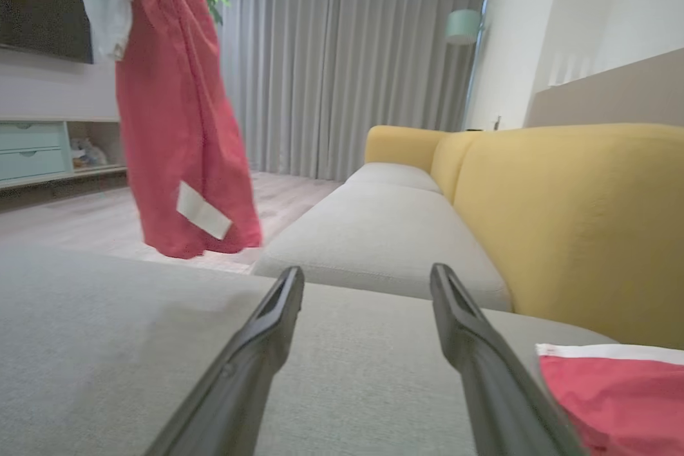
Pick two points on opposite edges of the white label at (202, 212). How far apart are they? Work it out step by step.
Actual size ≈ 6.3 cm
Opposite edges: (179, 194), (226, 232)
Size in the image = √((226 − 179)² + (232 − 194)²) = 60 px
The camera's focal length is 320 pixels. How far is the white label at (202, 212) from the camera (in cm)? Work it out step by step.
Distance from the camera = focal length × actual size / size in the image = 320 × 6.3 / 60 = 33.6 cm
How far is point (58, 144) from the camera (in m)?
1.844
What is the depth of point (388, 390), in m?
0.289
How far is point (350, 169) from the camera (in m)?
3.734
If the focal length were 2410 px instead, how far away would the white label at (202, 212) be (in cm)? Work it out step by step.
Distance from the camera = focal length × actual size / size in the image = 2410 × 6.3 / 60 = 253.1 cm
